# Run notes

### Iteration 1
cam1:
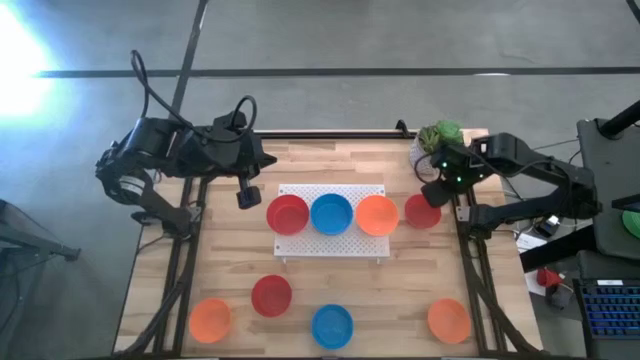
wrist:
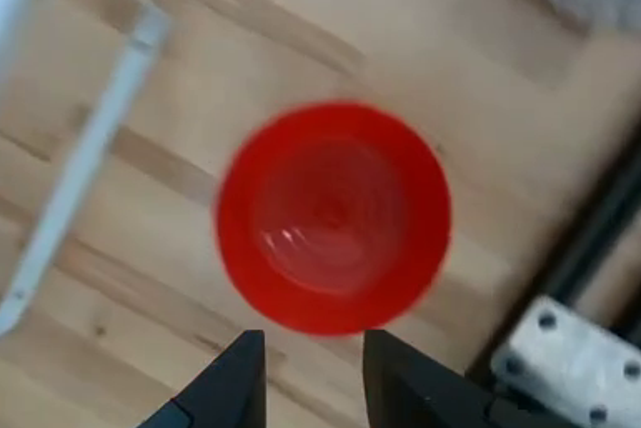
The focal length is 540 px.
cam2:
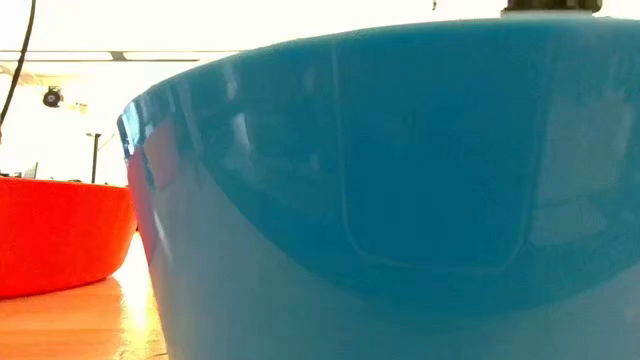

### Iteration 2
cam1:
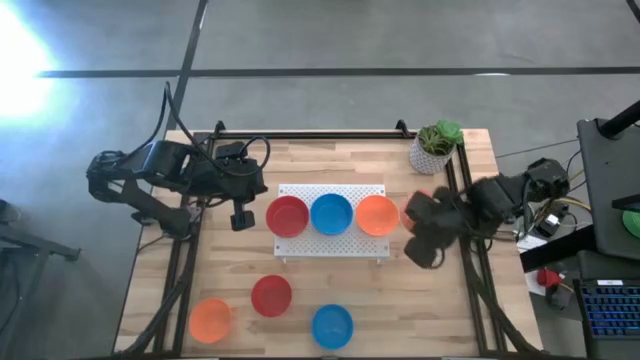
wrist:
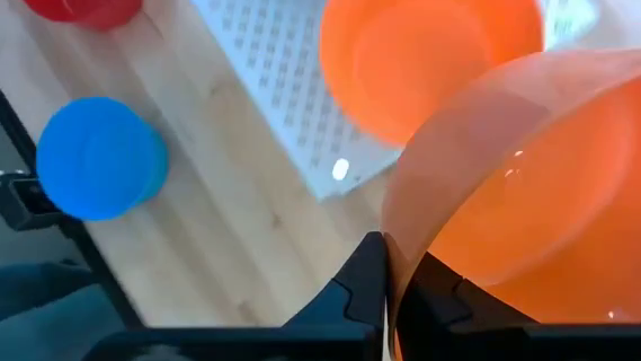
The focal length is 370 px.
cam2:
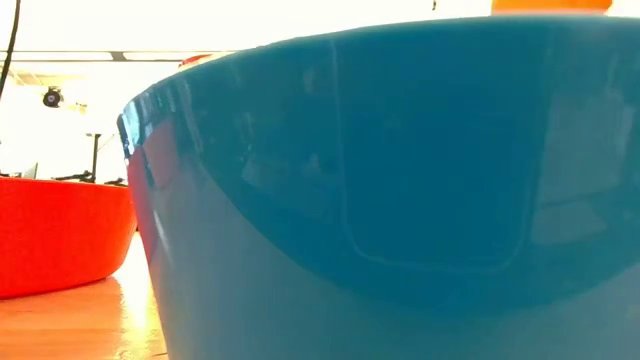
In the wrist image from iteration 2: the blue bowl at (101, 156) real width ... 11.7 centimeters
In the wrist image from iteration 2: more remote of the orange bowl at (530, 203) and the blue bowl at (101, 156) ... the blue bowl
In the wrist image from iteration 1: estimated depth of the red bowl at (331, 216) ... 31.0 centimeters
